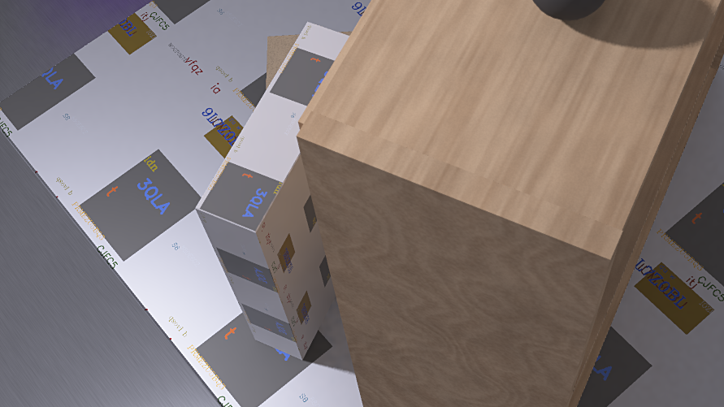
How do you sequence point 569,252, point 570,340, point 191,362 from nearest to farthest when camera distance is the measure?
point 569,252, point 570,340, point 191,362

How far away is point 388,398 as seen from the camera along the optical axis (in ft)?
2.855

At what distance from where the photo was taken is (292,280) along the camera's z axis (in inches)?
36.46

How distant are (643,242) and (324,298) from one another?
1.054ft

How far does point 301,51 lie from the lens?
874 millimetres

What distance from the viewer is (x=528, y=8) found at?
564 mm

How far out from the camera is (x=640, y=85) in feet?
1.758

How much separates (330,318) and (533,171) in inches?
22.60

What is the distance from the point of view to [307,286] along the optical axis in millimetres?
973

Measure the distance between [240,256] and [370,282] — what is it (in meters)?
0.224

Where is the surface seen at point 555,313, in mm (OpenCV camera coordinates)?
(103, 59, 572)

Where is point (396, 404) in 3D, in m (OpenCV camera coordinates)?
(0.028, 0.165, 0.876)

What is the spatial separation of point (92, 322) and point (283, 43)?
86.5cm

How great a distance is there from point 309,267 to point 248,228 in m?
0.165

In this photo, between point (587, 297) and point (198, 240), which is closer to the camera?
point (587, 297)

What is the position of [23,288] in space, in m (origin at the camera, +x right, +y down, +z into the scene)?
(-0.594, 0.150, 1.878)

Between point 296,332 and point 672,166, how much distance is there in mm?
424

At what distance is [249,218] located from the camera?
2.641 ft

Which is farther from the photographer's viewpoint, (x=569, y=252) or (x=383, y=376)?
(x=383, y=376)

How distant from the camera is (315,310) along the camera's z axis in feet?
3.367

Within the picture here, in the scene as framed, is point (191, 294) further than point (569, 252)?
Yes

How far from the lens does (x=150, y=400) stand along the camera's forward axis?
1763 mm

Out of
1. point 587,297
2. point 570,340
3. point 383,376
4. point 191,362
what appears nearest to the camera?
point 587,297
